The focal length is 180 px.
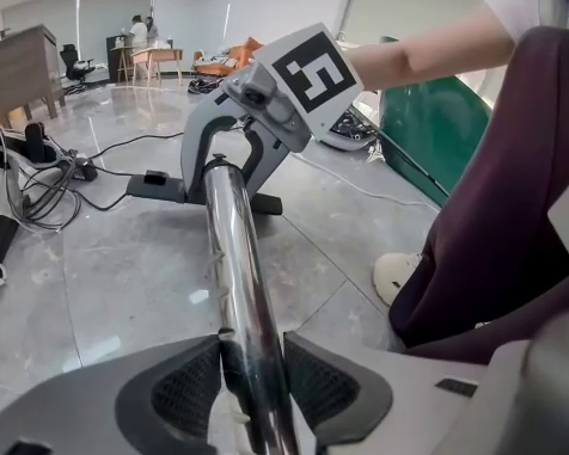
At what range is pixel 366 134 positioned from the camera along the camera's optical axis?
35.92 inches

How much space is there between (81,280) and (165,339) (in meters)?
0.166

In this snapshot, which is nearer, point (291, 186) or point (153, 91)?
point (291, 186)

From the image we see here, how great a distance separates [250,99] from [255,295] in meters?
0.161

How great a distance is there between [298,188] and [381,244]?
259mm

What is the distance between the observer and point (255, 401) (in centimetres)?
6.6

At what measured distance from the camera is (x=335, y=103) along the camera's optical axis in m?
0.147

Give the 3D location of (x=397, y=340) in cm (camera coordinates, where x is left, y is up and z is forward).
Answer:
(-20.6, -19.0, 26.5)

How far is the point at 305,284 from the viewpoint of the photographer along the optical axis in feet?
0.940

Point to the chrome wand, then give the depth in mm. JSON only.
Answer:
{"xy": [238, 287], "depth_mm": 94}

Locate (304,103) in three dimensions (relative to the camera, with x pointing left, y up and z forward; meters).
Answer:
(-0.020, 0.108, 0.146)

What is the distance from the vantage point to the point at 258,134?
0.177 meters

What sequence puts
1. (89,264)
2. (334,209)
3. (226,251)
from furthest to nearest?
(334,209)
(89,264)
(226,251)

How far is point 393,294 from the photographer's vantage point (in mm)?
301

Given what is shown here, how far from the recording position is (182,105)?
0.911 m

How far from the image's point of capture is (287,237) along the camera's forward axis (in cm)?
35.1

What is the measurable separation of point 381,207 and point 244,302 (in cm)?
62.1

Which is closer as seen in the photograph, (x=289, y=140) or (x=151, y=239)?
(x=289, y=140)
